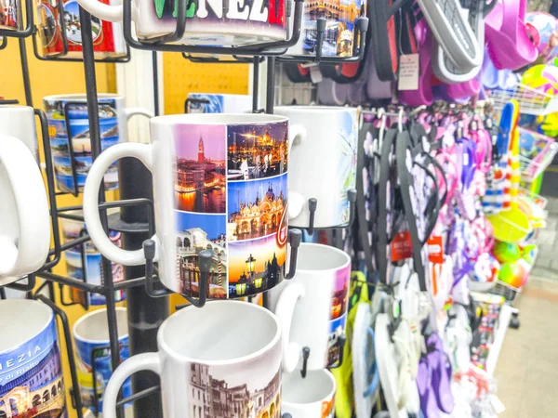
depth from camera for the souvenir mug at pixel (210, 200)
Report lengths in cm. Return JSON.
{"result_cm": 42.6}
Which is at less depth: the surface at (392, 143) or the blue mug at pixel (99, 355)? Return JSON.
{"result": "blue mug at pixel (99, 355)"}
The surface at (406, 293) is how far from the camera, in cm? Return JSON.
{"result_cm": 81.4}
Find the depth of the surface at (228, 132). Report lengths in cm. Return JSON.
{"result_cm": 42.0}
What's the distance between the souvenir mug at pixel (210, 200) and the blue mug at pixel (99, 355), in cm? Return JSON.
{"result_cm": 22.4}
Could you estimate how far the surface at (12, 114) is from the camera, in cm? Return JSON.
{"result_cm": 43.0}
